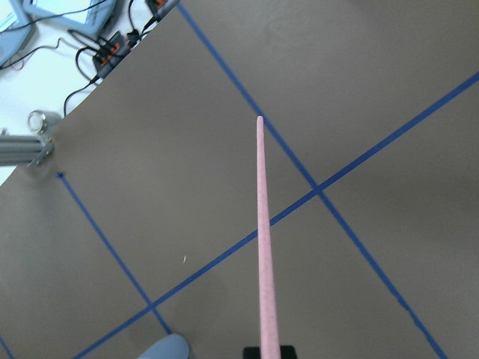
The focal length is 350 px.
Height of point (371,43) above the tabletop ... 0.0 centimetres
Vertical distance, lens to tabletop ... 56.7 centimetres
